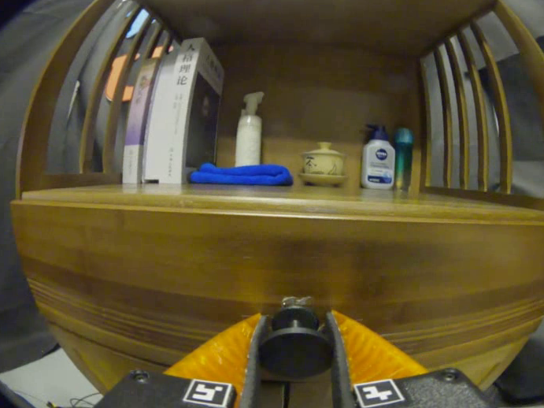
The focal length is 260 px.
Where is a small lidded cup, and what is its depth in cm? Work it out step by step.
Pixel: (323, 163)
Endpoints: (302, 162), (344, 164)
Apparent span = √((344 − 302)² + (164 − 162)²) = 42 px
True span ≈ 7.1 cm
Distance = focal length × true span ÷ apparent span = 260 × 7.1 ÷ 42 = 44.0 cm
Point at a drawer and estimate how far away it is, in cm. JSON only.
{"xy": [294, 268], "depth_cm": 14.1}
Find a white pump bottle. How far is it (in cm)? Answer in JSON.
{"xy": [249, 132], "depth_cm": 42.6}
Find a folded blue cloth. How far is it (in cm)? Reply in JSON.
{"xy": [242, 175], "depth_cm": 34.7}
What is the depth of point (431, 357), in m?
0.156
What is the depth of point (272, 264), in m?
0.140
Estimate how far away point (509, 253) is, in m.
0.143
